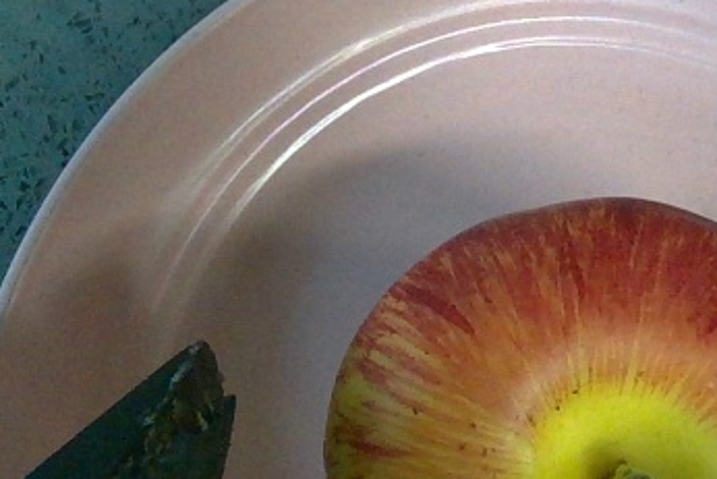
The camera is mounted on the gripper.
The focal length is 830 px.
Question: Say whether the plate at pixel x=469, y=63 is less than 190 mm from the pincer tips.
Answer: Yep.

Question: The gripper needs to line up with the apple; what side-to-side move does that take? A rough figure will do. Answer in a sentence.
Answer: The sideways correction needed to align the end effector with the apple is 5 mm right.

